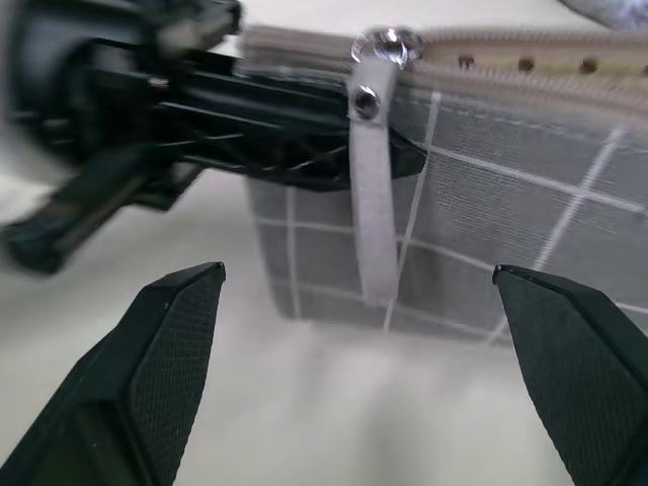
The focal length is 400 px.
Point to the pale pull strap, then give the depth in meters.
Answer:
(373, 224), 0.113 meters

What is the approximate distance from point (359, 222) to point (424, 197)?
0.133 feet

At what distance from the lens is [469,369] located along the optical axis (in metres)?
0.200

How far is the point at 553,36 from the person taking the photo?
0.386 ft

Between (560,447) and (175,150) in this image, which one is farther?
(175,150)

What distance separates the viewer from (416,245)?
15.8cm

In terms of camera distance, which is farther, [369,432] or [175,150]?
[369,432]

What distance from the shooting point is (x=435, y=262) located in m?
0.162

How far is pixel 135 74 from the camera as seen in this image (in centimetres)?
10.7

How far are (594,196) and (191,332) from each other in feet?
0.411

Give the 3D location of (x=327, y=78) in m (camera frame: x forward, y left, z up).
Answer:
(0.120, -0.003, 0.049)

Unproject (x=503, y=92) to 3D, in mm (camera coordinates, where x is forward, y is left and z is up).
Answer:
(111, -52, 42)

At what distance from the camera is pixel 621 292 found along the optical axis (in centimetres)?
14.3

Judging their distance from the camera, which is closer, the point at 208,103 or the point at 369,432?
the point at 208,103

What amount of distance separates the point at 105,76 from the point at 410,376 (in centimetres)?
17.7

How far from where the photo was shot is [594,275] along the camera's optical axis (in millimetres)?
144

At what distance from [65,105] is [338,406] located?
16.2 cm

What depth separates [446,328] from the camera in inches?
7.66
